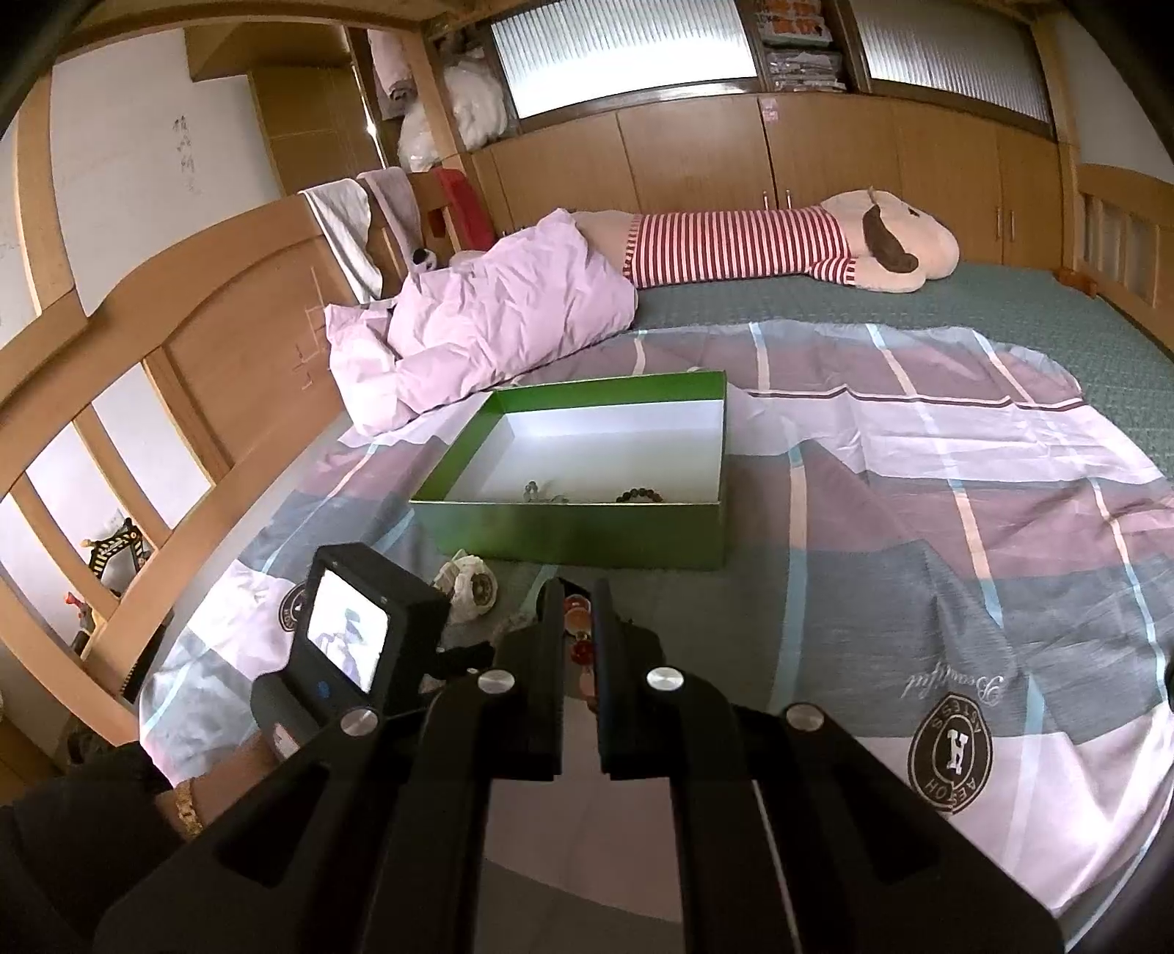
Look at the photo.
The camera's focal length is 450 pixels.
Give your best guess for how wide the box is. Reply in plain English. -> About 28.7 cm, judging by the image.
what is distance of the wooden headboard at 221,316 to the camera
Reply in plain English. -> Around 50.1 cm.
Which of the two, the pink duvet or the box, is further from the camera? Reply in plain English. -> The pink duvet is deeper.
